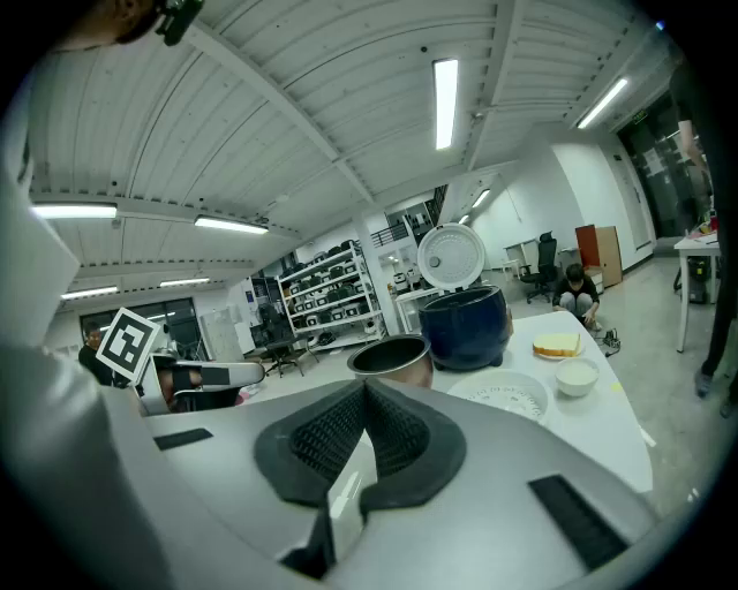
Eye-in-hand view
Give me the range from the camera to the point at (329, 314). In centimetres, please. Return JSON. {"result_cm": 353.4}
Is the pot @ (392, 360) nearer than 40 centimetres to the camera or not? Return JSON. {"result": false}
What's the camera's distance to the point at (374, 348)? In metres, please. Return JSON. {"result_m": 0.556}
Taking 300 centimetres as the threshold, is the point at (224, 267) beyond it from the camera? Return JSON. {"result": true}
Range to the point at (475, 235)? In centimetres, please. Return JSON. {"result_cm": 57.8}
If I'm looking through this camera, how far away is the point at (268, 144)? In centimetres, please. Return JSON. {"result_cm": 141.5}
